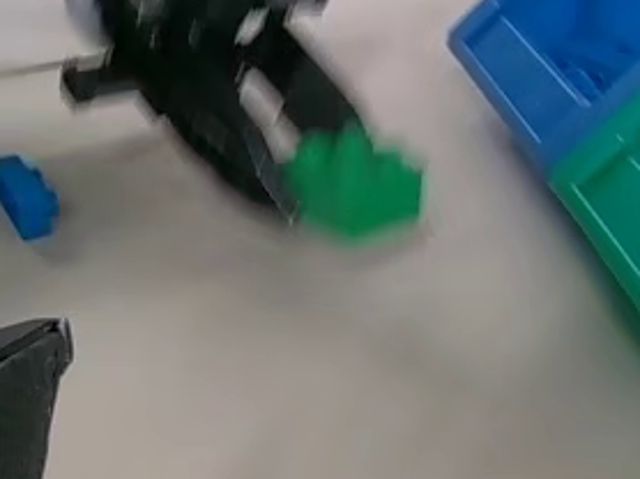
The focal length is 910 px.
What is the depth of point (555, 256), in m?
0.310
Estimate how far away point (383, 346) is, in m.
0.266
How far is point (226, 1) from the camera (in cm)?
29.2
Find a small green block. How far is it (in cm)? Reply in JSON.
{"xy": [357, 187], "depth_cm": 26.8}
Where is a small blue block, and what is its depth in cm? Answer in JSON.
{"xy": [24, 194], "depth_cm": 29.2}
